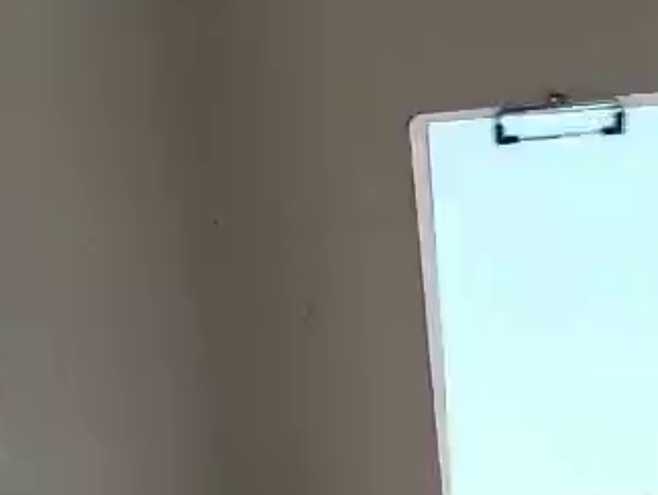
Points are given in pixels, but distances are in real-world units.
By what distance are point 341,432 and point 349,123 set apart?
0.779ft

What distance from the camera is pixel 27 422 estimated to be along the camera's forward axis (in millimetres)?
621

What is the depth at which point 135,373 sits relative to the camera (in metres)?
0.616

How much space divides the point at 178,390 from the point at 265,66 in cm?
25.7

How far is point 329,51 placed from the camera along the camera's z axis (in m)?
0.605

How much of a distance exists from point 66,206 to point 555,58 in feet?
1.274

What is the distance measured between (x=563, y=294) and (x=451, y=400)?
118 millimetres

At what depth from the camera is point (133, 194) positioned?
61.6cm

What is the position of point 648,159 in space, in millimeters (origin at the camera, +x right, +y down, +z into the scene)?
(240, -65, 586)

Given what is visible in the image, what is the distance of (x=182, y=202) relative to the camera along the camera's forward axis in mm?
613

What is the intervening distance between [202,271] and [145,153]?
0.100 meters

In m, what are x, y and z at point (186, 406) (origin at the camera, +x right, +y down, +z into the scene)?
(-0.111, 0.124, 0.613)

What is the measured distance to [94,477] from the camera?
61.8 centimetres

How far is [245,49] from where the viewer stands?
61.0 centimetres

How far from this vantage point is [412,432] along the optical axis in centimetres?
60.1

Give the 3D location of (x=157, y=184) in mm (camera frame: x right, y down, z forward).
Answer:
(-130, -47, 614)

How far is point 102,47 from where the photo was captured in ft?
2.024

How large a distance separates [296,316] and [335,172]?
0.375 feet
